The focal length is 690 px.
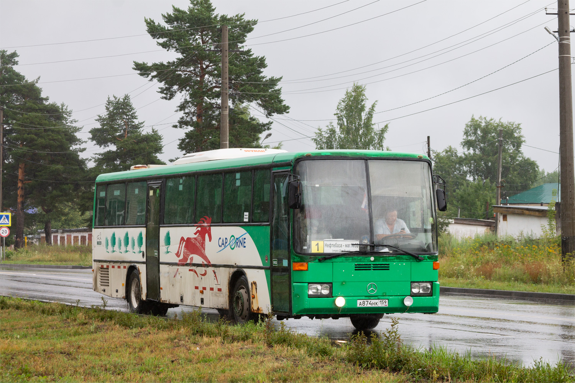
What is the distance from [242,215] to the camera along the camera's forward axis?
1273cm

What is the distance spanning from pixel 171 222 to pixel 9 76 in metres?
64.8

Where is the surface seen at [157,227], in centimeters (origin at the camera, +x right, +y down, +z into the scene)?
(-293, 81, 1558)

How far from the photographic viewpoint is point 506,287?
21047mm

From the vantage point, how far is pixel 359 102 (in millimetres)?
70625

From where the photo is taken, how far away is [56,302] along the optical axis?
14.9 meters

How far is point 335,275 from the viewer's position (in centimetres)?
1075

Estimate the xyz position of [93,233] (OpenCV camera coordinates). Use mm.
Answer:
(-5378, 1173, 19125)

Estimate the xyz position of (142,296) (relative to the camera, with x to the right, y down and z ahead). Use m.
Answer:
(-3.39, 2.45, 16.09)

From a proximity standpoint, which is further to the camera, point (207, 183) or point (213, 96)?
point (213, 96)

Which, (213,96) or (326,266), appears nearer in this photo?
(326,266)

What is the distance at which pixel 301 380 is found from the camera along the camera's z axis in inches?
276

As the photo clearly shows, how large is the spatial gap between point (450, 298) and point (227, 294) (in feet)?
29.0

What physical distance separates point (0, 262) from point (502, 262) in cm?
3854

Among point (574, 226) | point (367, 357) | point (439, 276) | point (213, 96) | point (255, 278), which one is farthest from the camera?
point (213, 96)

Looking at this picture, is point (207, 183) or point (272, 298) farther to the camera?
point (207, 183)

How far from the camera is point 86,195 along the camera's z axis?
6147 centimetres

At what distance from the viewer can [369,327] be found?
12938mm

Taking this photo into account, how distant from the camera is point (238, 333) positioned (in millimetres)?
10070

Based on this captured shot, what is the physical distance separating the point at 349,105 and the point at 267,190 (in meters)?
59.9

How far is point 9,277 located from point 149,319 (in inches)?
858

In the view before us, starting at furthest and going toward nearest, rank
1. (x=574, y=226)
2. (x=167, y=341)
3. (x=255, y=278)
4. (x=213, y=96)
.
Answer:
1. (x=213, y=96)
2. (x=574, y=226)
3. (x=255, y=278)
4. (x=167, y=341)

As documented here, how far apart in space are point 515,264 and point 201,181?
13498 mm
